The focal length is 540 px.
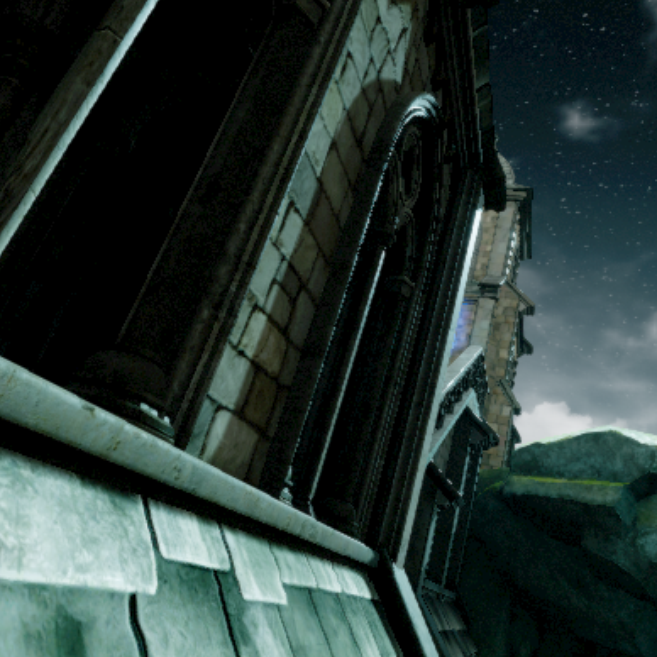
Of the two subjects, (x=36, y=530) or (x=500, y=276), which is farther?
(x=500, y=276)

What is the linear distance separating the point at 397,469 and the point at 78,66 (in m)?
4.83

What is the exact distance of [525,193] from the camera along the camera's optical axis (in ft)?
85.9

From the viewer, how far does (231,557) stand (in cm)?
263

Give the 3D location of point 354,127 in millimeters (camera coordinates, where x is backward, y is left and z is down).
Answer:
(-4126, -207, -1520)

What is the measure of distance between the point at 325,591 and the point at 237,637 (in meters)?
1.59

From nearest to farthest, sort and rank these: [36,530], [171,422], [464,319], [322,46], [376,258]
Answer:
[36,530] → [171,422] → [322,46] → [376,258] → [464,319]

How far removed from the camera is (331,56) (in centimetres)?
335

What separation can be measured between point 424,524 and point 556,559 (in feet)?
20.8

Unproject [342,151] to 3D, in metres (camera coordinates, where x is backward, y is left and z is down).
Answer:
(-3.95, -0.11, -1.29)

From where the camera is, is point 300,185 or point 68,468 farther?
point 300,185

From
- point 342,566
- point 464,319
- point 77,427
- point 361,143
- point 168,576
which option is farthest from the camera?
point 464,319

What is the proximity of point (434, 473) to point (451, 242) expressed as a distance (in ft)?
17.9

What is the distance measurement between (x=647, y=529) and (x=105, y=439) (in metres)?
14.1

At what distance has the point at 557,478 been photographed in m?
14.4

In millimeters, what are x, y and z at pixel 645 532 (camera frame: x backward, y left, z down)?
(-12412, -7447, 4764)

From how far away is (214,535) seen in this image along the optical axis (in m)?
2.59

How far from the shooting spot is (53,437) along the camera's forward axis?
1.68 meters

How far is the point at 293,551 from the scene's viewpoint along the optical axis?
141 inches

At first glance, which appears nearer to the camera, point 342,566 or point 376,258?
point 342,566

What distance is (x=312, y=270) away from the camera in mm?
3732

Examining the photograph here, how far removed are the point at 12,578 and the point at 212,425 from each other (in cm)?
147

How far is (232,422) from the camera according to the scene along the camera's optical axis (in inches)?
119
